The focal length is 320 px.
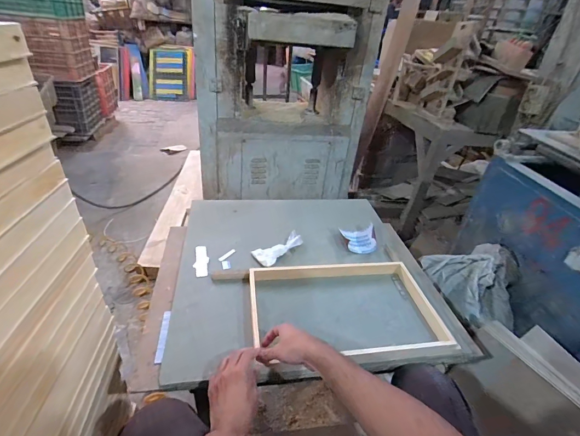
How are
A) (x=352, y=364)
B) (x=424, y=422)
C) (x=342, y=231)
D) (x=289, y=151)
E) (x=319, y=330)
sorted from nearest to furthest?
(x=424, y=422) → (x=352, y=364) → (x=319, y=330) → (x=342, y=231) → (x=289, y=151)

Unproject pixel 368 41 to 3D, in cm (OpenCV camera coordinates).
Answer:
(34.3, -77.0, 140.4)

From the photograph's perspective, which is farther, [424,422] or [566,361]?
[566,361]

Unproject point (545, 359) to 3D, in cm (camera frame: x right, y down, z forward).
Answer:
(59.1, 32.7, 74.3)

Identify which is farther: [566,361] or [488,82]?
[488,82]

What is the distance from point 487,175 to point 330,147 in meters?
0.803

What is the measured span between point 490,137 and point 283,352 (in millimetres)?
1305

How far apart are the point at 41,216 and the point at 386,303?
2.208 feet

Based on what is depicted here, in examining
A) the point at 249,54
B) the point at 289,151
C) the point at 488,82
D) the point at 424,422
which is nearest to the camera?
the point at 424,422

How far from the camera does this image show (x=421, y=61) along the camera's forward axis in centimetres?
161.4

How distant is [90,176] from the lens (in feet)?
6.906

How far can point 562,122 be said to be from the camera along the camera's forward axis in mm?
1146

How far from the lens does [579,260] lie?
0.707 metres

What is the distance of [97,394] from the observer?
0.608 meters

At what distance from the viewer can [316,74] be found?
1.610m

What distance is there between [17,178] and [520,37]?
1.539m

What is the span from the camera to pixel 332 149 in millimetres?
1643

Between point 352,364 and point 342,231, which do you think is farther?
point 342,231

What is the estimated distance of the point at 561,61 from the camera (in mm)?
1133

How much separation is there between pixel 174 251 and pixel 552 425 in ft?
3.173

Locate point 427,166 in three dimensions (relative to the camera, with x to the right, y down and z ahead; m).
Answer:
(0.624, -0.231, 1.456)

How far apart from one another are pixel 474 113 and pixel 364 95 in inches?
19.15

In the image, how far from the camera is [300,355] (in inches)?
19.48
